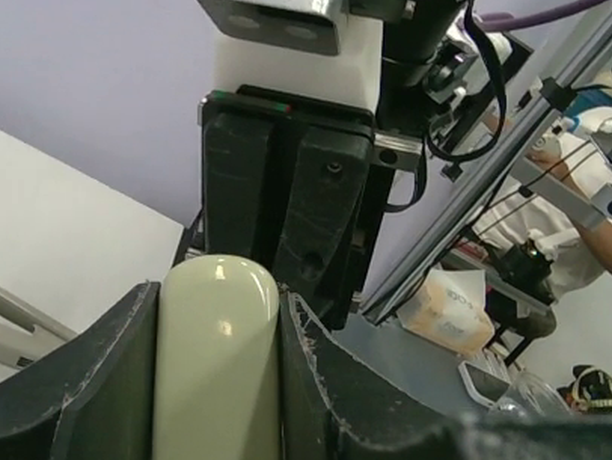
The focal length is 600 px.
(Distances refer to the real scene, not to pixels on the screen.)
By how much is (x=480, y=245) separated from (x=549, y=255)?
16.9 cm

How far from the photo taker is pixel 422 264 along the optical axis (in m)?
0.868

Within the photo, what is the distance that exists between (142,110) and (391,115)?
549 millimetres

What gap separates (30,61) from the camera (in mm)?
732

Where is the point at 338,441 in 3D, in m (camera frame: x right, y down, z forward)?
(0.003, 0.021, 0.060)

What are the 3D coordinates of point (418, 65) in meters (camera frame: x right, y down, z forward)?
(0.046, -0.069, 0.255)

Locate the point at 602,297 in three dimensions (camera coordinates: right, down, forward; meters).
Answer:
(1.351, 0.312, 2.871)

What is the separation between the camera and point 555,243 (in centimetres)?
152.4

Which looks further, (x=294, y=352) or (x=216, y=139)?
(x=216, y=139)

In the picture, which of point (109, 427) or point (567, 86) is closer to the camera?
point (109, 427)

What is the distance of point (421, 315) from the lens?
3.024 feet

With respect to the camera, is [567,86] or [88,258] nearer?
[88,258]

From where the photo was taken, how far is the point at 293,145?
0.201 meters

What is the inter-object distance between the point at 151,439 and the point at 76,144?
741 mm

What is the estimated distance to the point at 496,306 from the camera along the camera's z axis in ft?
5.362

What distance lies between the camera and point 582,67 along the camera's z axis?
72.6cm

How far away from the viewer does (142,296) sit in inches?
5.17

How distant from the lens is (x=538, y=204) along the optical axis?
1.490 m

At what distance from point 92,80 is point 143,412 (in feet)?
2.354

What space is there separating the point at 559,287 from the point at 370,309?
35.30 inches

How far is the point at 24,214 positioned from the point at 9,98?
0.215 m

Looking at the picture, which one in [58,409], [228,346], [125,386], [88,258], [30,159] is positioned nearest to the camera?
[58,409]

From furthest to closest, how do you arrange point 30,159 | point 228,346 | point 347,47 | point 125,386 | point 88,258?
point 30,159 > point 88,258 > point 347,47 > point 228,346 > point 125,386
